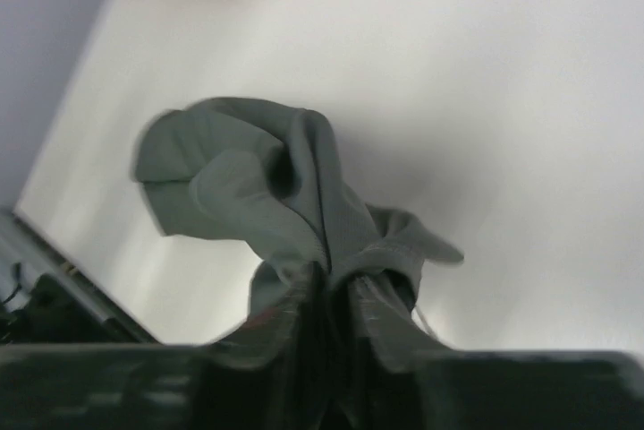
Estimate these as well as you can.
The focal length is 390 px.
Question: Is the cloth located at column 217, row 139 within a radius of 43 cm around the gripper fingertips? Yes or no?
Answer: Yes

